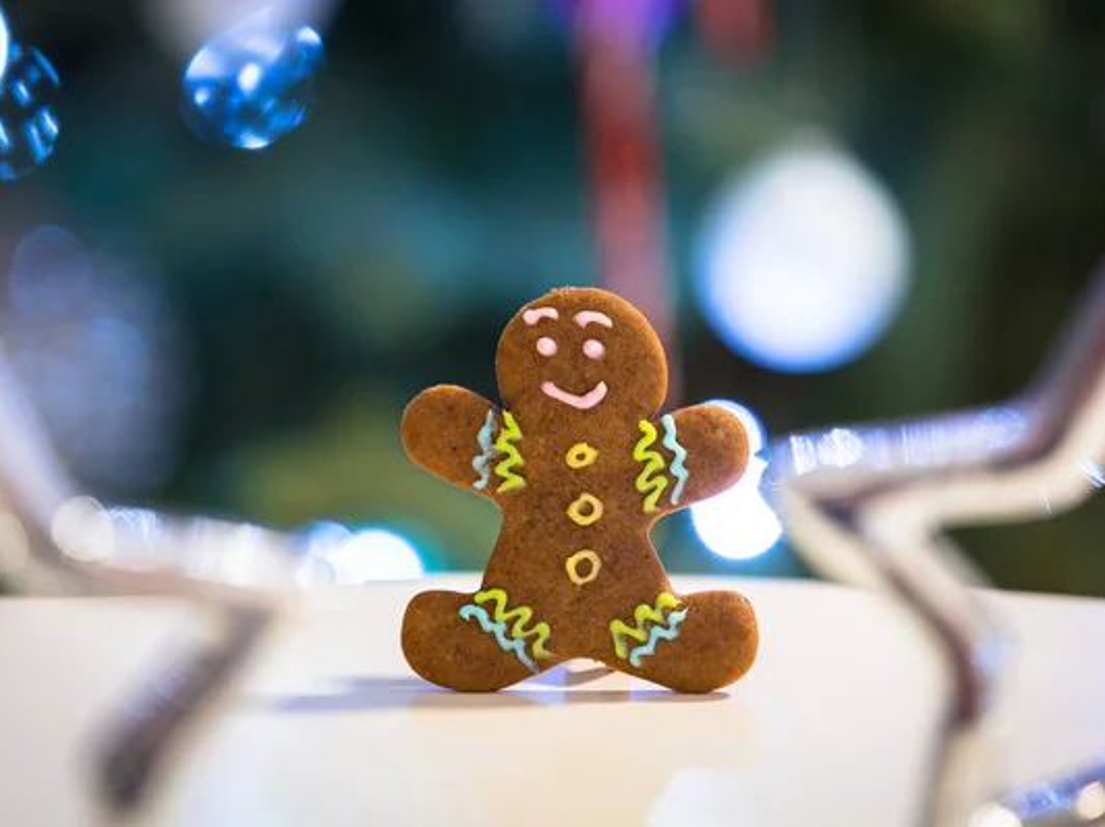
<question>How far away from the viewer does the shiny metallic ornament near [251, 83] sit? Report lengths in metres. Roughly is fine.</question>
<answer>0.67 m</answer>
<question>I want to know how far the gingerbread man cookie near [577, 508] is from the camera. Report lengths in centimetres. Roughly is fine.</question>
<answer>46 cm</answer>
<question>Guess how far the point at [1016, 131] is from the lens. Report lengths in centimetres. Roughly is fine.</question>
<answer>70 cm</answer>
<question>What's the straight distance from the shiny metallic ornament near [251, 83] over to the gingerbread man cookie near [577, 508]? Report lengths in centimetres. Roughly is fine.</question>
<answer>27 cm</answer>
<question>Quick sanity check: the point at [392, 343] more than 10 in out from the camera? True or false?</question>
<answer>true</answer>
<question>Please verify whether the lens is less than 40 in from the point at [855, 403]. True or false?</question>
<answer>true</answer>
